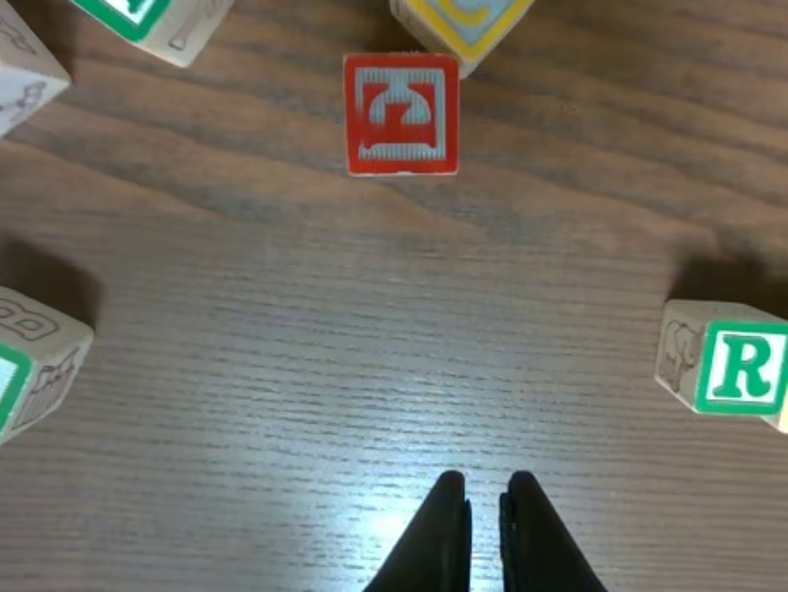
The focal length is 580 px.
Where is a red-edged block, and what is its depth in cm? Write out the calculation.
Position in the image: (403, 85)
Opposite edges: (401, 55), (401, 174)
Apparent size = 174 - 55 = 119 px
Physical size ≈ 2.9 cm
Distance = focal length * physical size / apparent size = 580 * 2.9 / 119 = 14.1 cm
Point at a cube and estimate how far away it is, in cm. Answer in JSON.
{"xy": [165, 16], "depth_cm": 13.7}
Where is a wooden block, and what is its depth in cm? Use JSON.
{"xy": [0, 350], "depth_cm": 14.7}
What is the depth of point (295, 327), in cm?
18.5
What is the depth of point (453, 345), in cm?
19.2
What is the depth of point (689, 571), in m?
0.223
